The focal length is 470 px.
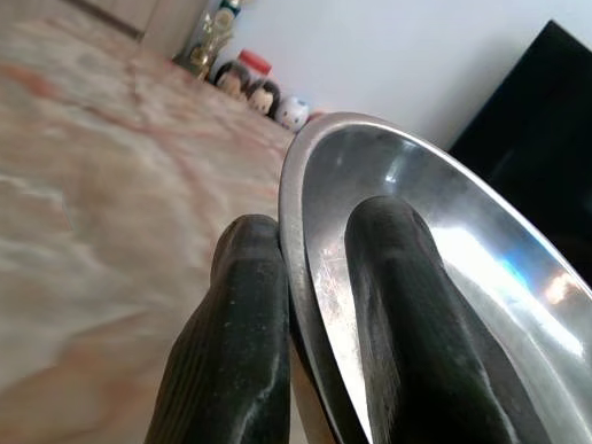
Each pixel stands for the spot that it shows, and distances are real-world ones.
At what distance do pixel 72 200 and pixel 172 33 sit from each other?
0.848 m

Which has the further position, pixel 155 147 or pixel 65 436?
pixel 155 147

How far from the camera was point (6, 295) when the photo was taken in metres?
0.241

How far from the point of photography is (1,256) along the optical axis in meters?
0.259

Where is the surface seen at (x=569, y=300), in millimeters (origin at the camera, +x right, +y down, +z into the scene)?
(125, 36, 215)

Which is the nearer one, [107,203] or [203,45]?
[107,203]

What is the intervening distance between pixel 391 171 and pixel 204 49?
1273 mm

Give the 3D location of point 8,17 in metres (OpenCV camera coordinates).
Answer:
(-0.545, -0.388, 0.852)

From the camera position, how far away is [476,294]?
8.30 inches

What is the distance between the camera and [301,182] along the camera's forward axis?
0.365 feet

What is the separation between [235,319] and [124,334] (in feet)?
0.735

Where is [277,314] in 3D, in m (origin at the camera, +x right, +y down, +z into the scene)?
(-0.003, 0.013, 0.066)

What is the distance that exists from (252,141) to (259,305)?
63.6 centimetres

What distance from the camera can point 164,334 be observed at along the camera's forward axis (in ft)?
0.916

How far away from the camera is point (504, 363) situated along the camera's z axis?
0.063 meters

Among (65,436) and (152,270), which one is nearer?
(65,436)

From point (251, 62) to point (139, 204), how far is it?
38.91 inches

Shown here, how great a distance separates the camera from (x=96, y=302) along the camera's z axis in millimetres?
271

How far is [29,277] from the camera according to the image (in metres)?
0.258

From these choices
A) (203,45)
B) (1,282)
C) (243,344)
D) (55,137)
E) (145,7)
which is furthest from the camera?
(203,45)

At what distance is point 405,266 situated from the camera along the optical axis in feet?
0.243

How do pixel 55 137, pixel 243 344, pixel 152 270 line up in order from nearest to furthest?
pixel 243 344
pixel 152 270
pixel 55 137

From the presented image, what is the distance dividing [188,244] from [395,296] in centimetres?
32.1
